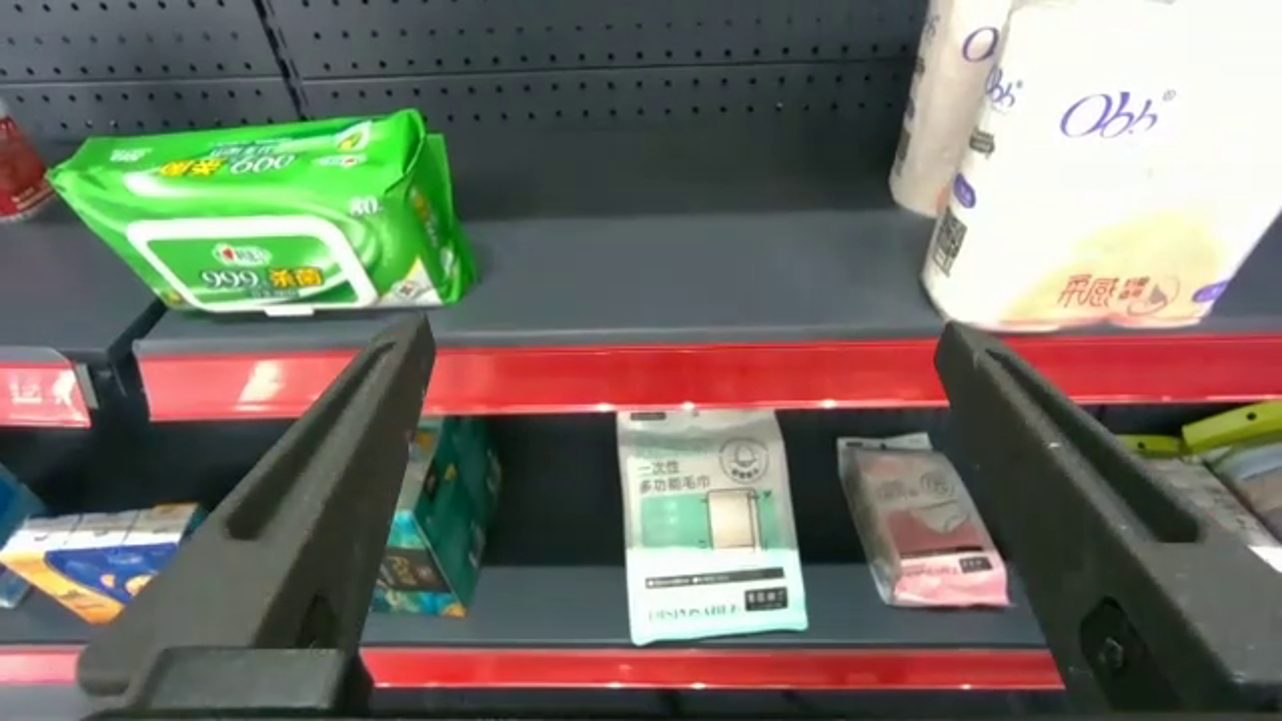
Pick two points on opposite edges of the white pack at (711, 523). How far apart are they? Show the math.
Physical size ≈ 16.7 cm
Endpoints: (626, 529), (791, 518)
Size in the image = √((791 − 626)² + (529 − 518)²) = 165 px
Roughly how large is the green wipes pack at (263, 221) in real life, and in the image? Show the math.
Physical size ≈ 18.2 cm
Endpoints: (102, 236), (451, 205)
Size in the image = √((451 − 102)² + (236 − 205)²) = 350 px
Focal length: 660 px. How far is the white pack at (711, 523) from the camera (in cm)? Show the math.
Depth = focal length × physical size / size in the image = 660 × 16.7 / 165 = 66.8 cm
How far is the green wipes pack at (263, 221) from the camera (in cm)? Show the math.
Depth = focal length × physical size / size in the image = 660 × 18.2 / 350 = 34.3 cm
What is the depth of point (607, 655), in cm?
62.7
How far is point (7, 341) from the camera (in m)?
0.374
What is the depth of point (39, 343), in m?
0.374
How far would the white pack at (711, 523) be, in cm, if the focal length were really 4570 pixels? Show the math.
Depth = focal length × physical size / size in the image = 4570 × 16.7 / 165 = 462.5 cm
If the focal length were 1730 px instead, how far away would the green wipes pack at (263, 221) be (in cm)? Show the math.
Depth = focal length × physical size / size in the image = 1730 × 18.2 / 350 = 90.0 cm
